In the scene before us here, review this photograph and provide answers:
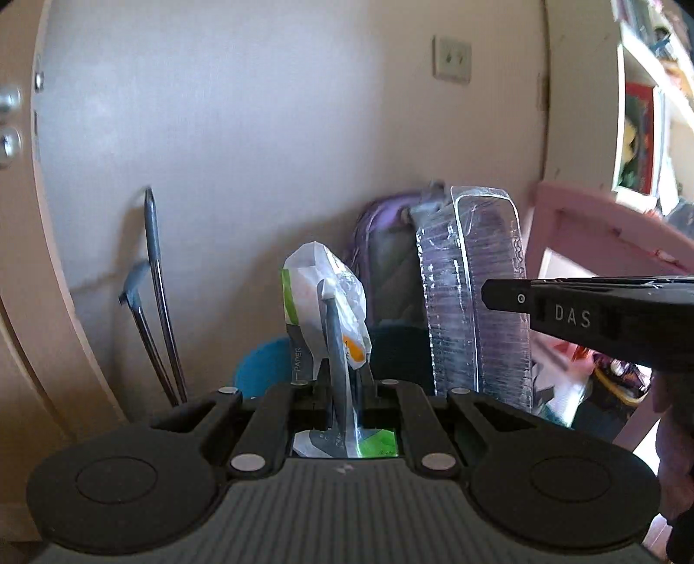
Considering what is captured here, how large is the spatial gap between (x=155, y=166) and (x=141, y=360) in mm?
369

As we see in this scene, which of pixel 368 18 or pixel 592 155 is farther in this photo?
pixel 592 155

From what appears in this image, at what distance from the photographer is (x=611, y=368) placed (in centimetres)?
71.7

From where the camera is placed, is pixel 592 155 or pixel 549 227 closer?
pixel 592 155

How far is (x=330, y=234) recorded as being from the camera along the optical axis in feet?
1.829

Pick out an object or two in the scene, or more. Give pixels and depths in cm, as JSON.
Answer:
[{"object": "blue round container", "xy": [265, 365], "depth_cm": 31.3}]

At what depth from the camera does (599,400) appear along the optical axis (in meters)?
0.727

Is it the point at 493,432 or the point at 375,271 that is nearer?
the point at 493,432

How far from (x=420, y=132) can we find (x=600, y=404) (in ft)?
3.081

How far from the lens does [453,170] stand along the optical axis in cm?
57.5

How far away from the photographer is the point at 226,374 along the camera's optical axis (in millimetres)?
613

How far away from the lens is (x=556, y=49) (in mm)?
461

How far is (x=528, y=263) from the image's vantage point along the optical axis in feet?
2.257

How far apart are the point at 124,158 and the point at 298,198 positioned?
0.977ft

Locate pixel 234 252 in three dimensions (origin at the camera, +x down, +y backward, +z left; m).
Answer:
(-0.061, -0.516, 0.183)

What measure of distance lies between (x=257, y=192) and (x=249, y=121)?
116 mm

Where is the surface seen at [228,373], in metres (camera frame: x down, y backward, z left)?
(0.172, -0.613, 0.235)

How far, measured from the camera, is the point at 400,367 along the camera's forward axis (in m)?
0.366
